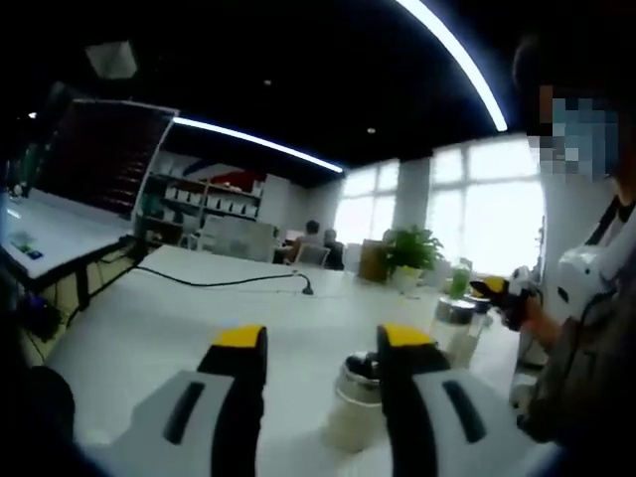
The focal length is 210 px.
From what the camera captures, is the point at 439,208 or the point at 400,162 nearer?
the point at 439,208

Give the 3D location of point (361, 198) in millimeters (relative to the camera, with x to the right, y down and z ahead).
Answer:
(760, -753, 4074)

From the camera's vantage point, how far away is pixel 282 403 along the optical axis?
0.155m

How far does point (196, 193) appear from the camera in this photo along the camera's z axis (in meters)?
4.207

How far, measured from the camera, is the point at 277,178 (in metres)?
5.388

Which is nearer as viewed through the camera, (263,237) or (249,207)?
(263,237)

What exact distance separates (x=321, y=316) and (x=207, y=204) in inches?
189.24

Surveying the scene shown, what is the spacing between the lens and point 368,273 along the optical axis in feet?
4.119

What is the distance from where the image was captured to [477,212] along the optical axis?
6.852 ft

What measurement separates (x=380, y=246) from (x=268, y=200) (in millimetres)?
4466

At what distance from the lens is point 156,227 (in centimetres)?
366.8

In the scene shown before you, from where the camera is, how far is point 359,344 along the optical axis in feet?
1.106

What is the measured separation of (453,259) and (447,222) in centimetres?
52.2

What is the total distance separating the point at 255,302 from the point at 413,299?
68.0cm

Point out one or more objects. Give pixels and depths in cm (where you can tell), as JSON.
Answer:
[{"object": "white table", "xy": [149, 328]}, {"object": "leafy potted plant", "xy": [412, 253], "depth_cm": 104.5}, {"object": "black cable", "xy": [229, 283]}, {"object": "metal lid", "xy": [456, 312], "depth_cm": 20.8}, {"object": "person", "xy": [586, 338]}, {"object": "green bottle", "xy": [458, 283], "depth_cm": 65.9}]

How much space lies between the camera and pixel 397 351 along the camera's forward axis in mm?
74

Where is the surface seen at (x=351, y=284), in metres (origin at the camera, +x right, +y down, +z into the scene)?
(0.136, 0.238, 0.987)

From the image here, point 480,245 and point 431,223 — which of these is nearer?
point 480,245
